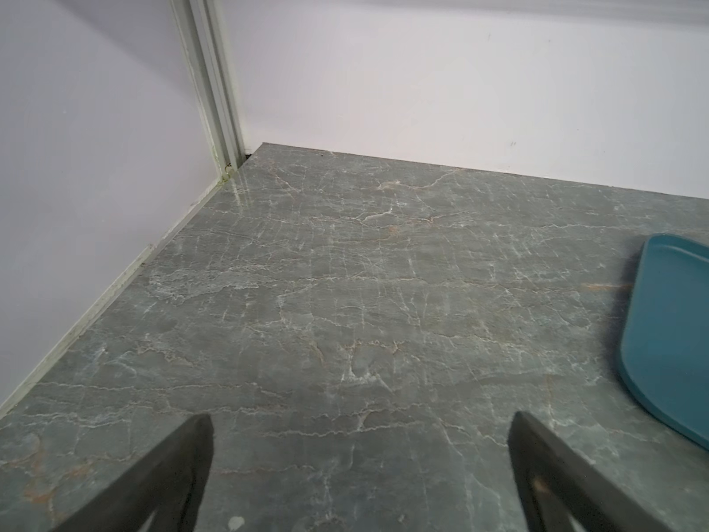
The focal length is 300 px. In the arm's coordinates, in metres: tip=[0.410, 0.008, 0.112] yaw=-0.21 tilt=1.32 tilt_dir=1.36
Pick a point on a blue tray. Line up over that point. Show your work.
Blue tray: pixel (697, 351)
Going straight down, the gripper lands at: (347, 509)
Error right in the picture ≈ 0.260 m
Error up in the picture ≈ 0.089 m
Picture right, in the arm's axes = (cos(yaw), sin(yaw)) = (cos(-0.21), sin(-0.21)) = (0.978, -0.208)
Picture up, in the arm's axes = (-sin(yaw), cos(yaw)) = (0.208, 0.978)
Move = error right × picture right + error up × picture up = 0.260 × (0.978, -0.208) + 0.089 × (0.208, 0.978) = (0.273, 0.033) m
Target = tip + move = (0.410, 0.008) + (0.273, 0.033) = (0.683, 0.041) m
Distance to move = √(0.273² + 0.033²) = 0.275 m
Lined up already (within 0.02 m)? 0.275 ≥ 0.02, so no
